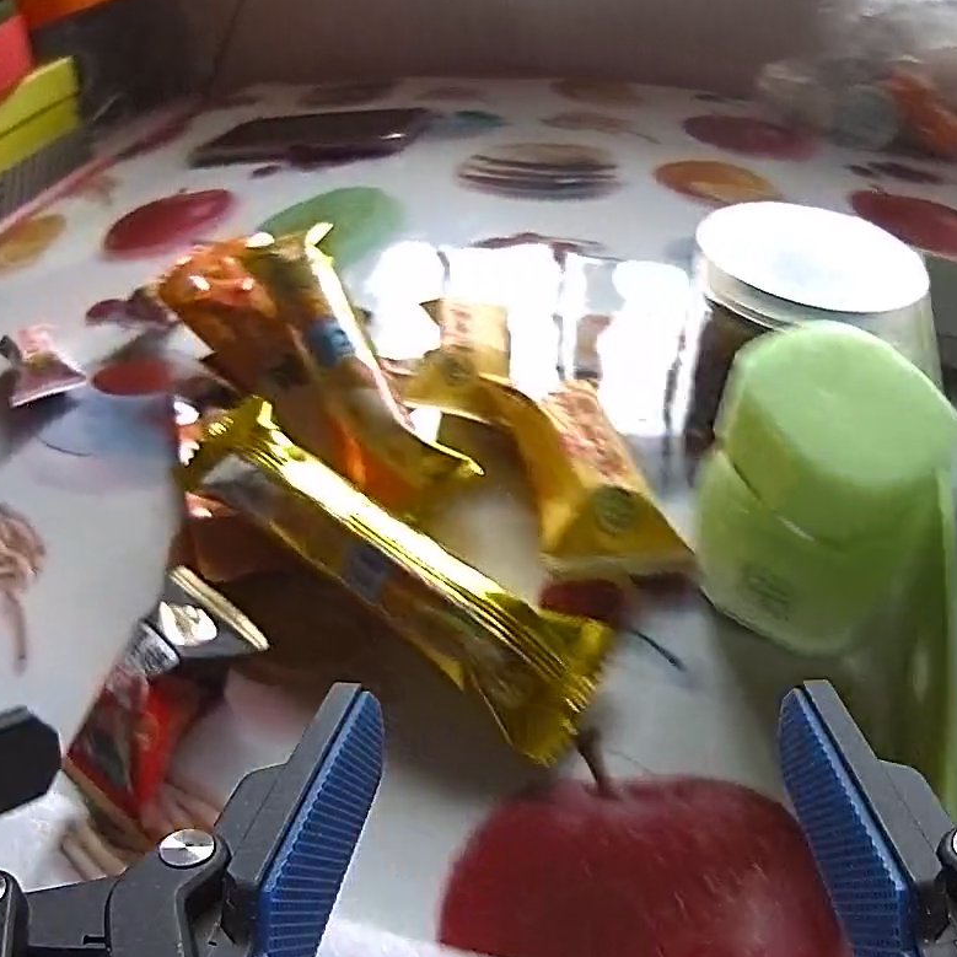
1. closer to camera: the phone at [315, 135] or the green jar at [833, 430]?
The green jar
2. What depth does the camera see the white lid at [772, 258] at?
Approx. 8.2 inches
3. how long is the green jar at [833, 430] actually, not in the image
Approx. 3.0 inches
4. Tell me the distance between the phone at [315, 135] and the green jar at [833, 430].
Approx. 17.6 inches
